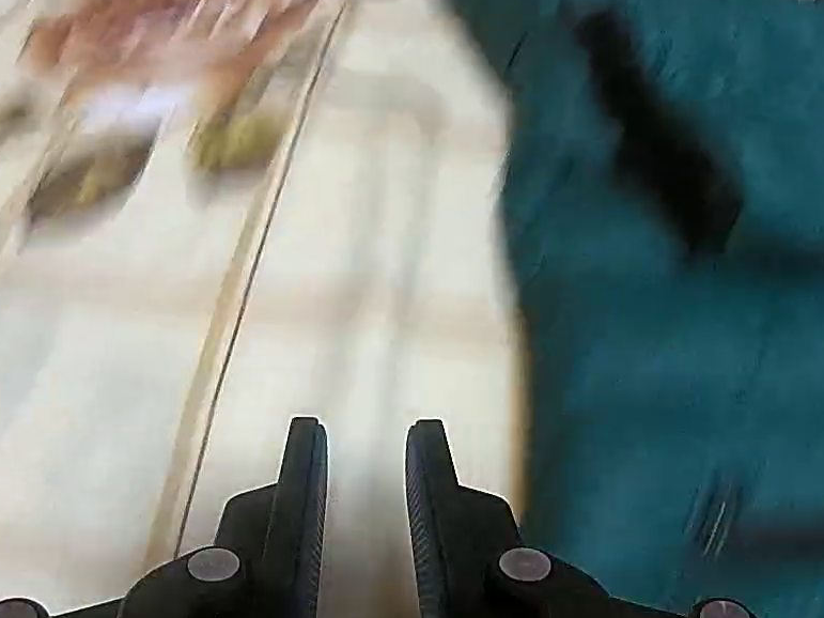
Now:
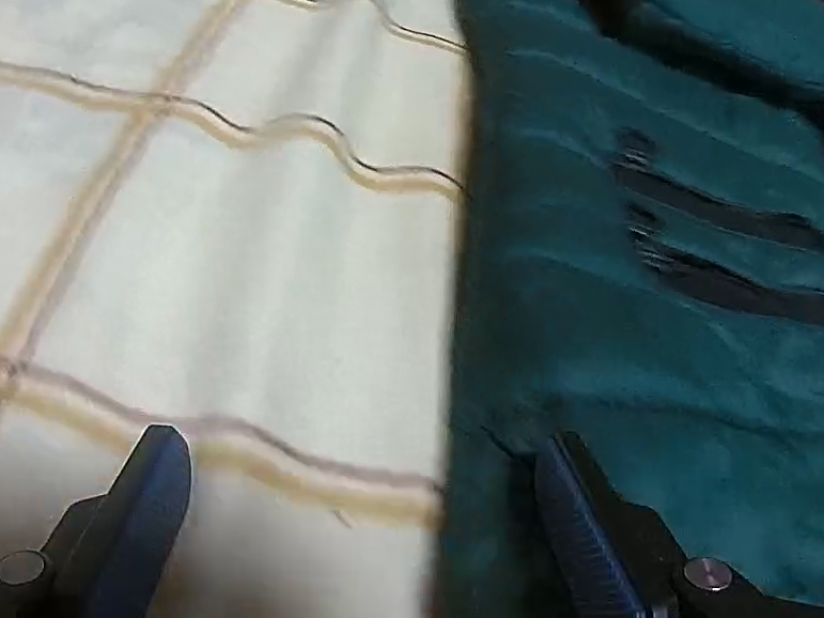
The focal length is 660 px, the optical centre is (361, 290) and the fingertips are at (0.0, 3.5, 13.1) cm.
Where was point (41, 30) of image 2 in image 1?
[11, 459]
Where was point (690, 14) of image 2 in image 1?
[795, 213]
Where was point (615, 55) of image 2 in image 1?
[702, 308]
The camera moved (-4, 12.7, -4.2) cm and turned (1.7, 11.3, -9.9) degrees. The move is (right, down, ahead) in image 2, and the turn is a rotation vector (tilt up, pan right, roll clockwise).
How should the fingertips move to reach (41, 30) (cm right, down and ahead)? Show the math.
Match in image 1: (11, 459)
Lens distortion: too large to triangulate
Depth ≈ 19.9 cm
Right of the camera ≈ -11.2 cm
Down from the camera ≈ -9.1 cm
From the fingertips = (right, down, depth) − fingertips = (-11.2, -9.1, 19.9) − (0.0, 3.5, 13.1) = (-11.2, -12.6, 6.8) cm
Between the fingers? no
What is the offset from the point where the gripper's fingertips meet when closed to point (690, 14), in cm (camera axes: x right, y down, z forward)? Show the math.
Match in image 1: (795, 213)
Lens distortion: too large to triangulate
Depth ≈ 25.1 cm
Right of the camera ≈ 14.8 cm
Down from the camera ≈ -12.4 cm
From the fingertips = (right, down, depth) − fingertips = (14.8, -12.4, 25.1) − (0.0, 3.5, 13.1) = (14.8, -15.9, 12.0) cm
Between the fingers? no
